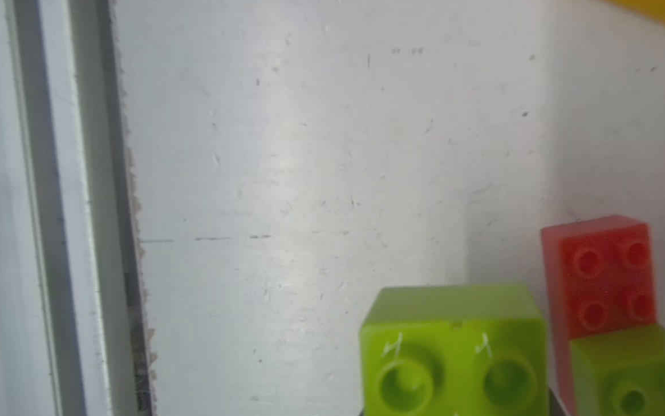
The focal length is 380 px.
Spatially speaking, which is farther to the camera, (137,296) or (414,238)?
(137,296)

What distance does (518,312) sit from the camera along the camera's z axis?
64 mm

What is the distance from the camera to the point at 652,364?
0.092m

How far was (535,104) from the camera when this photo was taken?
0.122 metres

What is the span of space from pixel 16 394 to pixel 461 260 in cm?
16.2

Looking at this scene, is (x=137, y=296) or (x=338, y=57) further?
(x=137, y=296)

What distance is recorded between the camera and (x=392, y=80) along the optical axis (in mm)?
130

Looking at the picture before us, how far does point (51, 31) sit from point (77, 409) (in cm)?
12.1

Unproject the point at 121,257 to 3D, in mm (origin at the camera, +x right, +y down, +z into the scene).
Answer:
(-69, 15, 157)

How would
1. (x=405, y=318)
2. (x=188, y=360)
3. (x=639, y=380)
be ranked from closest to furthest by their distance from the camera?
1. (x=405, y=318)
2. (x=639, y=380)
3. (x=188, y=360)

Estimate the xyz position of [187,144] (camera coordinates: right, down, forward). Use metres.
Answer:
(-0.047, -0.021, 0.147)

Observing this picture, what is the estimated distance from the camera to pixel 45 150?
0.510 ft

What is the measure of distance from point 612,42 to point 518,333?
11.3cm

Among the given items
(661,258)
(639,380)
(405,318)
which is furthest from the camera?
(661,258)

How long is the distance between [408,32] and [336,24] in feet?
0.080

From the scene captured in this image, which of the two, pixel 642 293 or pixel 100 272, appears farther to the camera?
pixel 100 272

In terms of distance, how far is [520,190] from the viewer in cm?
12.7

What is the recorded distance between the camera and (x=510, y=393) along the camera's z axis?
64mm

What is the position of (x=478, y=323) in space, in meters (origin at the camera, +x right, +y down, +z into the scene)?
(0.026, 0.019, 0.063)

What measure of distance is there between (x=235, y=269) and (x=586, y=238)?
12.1 cm

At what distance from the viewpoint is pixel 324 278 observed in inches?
5.68

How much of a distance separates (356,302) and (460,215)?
48mm

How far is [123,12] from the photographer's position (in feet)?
0.477
